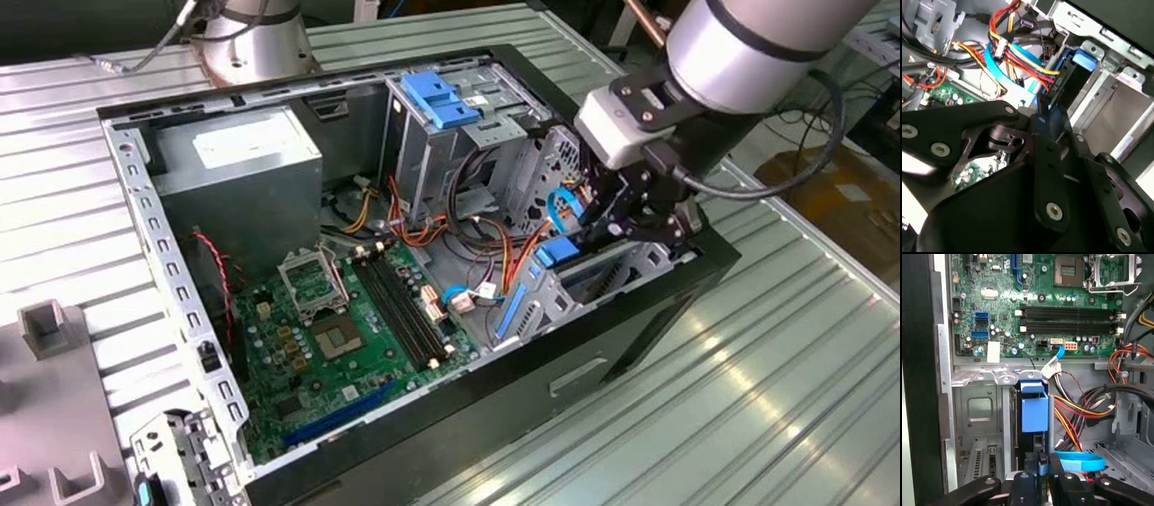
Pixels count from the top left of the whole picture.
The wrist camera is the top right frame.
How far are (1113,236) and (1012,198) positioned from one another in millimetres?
35

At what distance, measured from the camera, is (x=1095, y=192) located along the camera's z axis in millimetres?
81

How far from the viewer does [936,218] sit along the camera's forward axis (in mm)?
57

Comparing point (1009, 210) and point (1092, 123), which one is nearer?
point (1009, 210)

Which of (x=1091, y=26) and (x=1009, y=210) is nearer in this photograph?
(x=1009, y=210)

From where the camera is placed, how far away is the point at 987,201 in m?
0.068

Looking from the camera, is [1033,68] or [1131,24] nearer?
[1131,24]

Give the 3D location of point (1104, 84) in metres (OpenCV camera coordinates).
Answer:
(0.112, -0.060, 0.298)

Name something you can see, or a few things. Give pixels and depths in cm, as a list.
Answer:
- disk (1081, 59): 14.4 cm

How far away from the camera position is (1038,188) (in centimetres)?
7.1

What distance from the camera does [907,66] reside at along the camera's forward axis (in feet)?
0.826

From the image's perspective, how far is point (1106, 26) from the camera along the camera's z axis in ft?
0.421

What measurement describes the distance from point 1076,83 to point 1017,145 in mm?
74

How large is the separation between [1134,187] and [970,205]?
0.083 m

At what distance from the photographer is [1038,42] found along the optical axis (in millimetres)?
230

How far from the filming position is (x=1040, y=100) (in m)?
0.153

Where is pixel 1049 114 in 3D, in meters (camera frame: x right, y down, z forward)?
(0.016, -0.008, 0.156)

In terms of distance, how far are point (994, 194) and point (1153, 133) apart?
12.6cm
